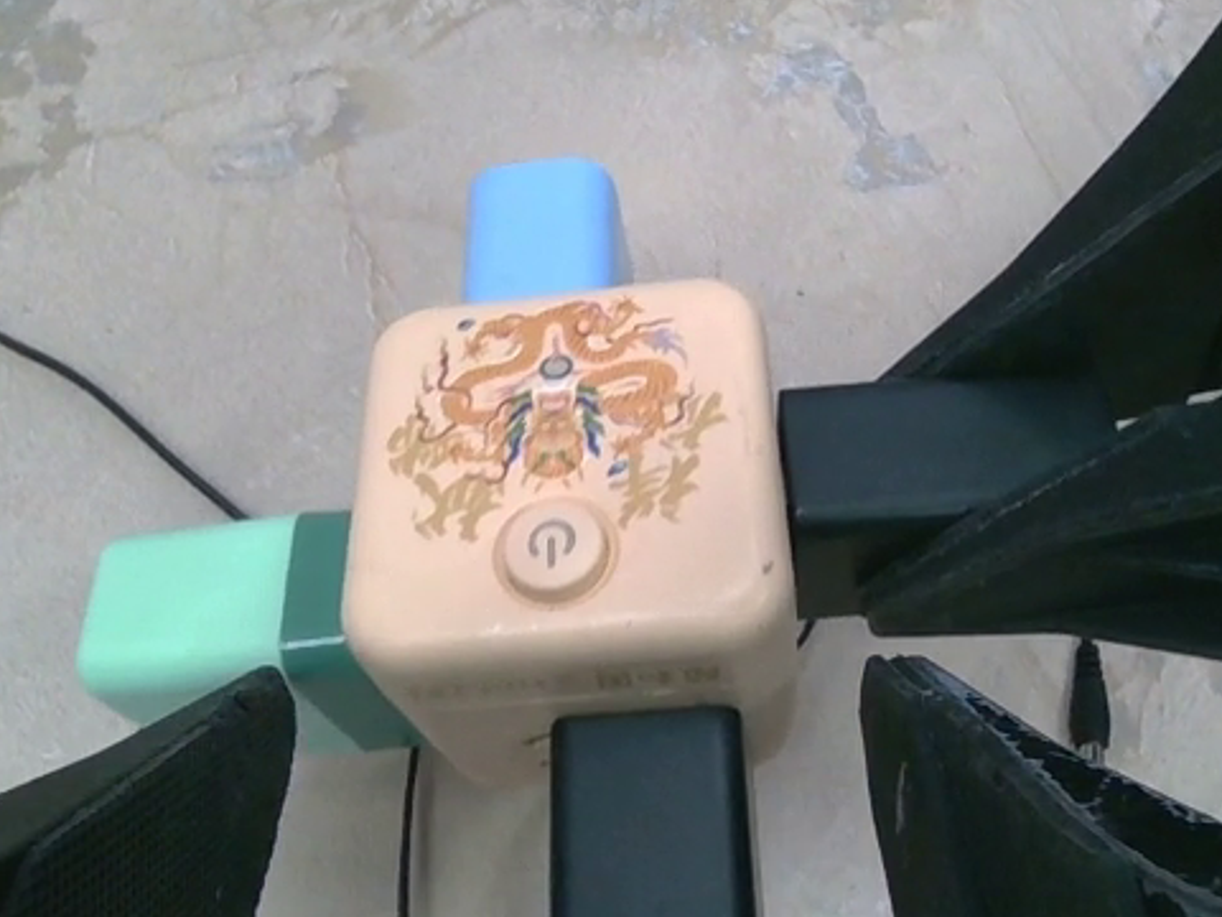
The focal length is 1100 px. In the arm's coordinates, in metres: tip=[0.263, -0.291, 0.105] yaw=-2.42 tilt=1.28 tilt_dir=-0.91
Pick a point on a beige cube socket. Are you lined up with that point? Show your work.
Beige cube socket: at (568, 538)
Going straight down, the gripper lands at: (592, 677)
Error right in the image ≈ -0.006 m
Error up in the image ≈ 0.011 m
Image right, in the arm's axes = (cos(yaw), sin(yaw)) = (cos(-2.42), sin(-2.42)) = (-0.751, -0.661)
Image up, in the arm's axes = (-sin(yaw), cos(yaw)) = (0.661, -0.751)
Move = error right × image right + error up × image up = -0.006 × (-0.751, -0.661) + 0.011 × (0.661, -0.751) = (0.012, -0.004) m
New position = tip + move = (0.263, -0.291) + (0.012, -0.004) = (0.275, -0.295) m
Distance to move = √(0.012² + (-0.004)²) = 0.013 m
Lined up (within 0.02 m)? 0.013 < 0.02, so yes
